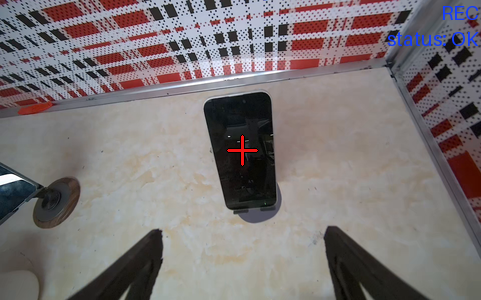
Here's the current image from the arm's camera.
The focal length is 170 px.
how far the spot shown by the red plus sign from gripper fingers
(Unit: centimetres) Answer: 10.9 centimeters
